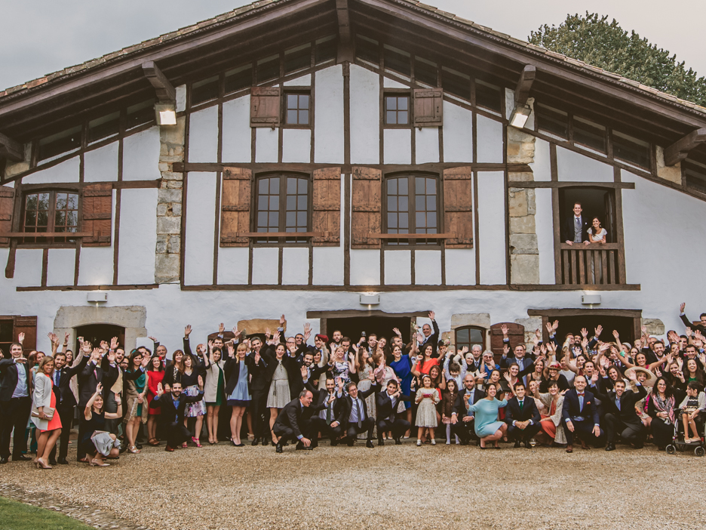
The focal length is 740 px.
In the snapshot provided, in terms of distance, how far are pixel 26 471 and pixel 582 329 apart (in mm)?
8961

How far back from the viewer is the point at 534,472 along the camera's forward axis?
8.11m

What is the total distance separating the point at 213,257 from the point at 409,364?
4475mm

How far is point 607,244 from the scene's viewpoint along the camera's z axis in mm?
13553

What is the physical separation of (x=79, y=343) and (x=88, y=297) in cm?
97

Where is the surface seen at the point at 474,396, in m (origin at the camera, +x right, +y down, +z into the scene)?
(1.82, 1.95, 10.96)

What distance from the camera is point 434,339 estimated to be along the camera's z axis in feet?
42.2

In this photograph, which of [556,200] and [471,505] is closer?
[471,505]

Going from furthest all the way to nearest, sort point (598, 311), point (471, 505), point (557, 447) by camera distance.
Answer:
1. point (598, 311)
2. point (557, 447)
3. point (471, 505)

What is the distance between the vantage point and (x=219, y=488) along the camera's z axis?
768 cm

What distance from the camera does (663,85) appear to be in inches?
1021

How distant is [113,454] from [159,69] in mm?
7244

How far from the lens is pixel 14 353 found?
9556 mm

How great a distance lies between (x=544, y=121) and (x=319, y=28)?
188 inches

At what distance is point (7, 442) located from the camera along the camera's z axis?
9.71 m

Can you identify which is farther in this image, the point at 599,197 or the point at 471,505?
the point at 599,197

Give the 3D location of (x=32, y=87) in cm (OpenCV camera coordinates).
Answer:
(-541, -304, 1308)

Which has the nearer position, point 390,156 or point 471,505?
point 471,505

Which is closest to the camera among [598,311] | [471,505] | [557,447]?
[471,505]

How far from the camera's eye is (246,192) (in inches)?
555

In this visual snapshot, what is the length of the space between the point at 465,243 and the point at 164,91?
6.17 meters

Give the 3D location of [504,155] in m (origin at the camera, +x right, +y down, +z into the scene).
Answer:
(2.91, -2.09, 13.92)

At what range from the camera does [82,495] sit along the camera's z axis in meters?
7.54
